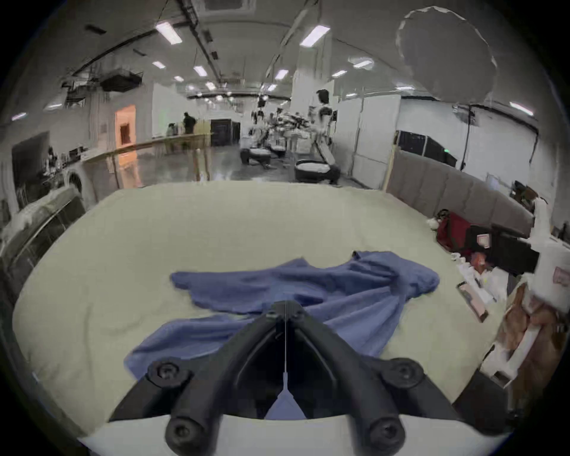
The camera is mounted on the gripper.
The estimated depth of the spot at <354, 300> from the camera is 10.7 in.
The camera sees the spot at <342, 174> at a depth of 137.0 in.
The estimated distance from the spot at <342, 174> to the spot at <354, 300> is 143.8 in.
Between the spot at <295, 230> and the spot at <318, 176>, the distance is 81.9 in.
